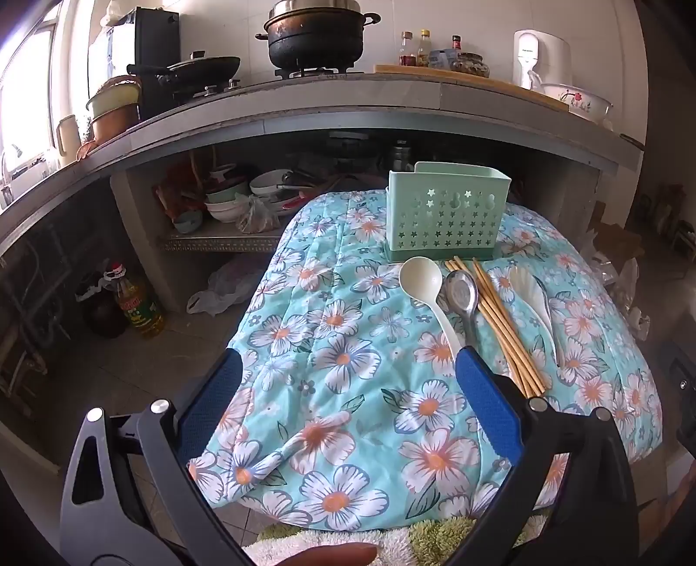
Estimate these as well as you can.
Let me know the depth of the oil bottle seen at (x=138, y=309). Report lengths in centimeters.
Answer:
Roughly 80 cm.
hey which is further back, the mint-green utensil holder or point (x=457, y=69)
Answer:
Point (x=457, y=69).
What distance is point (x=277, y=254) from the camera at (centimeters)?
Answer:
Roughly 45 cm.
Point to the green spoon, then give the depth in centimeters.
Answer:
I'd need a view that shows the green spoon, and this one doesn't.
